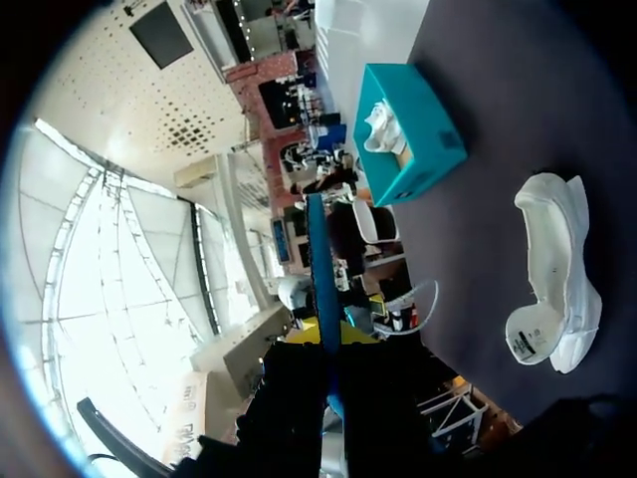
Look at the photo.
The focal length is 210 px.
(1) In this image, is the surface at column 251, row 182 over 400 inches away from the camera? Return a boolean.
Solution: false
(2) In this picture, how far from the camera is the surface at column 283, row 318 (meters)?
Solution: 7.278 meters
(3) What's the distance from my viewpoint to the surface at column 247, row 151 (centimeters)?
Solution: 595.0 centimeters
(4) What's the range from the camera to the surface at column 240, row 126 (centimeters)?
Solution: 549.0 centimeters
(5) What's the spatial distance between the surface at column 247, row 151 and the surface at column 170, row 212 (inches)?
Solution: 140.8 inches
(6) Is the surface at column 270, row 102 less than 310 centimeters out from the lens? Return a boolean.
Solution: false
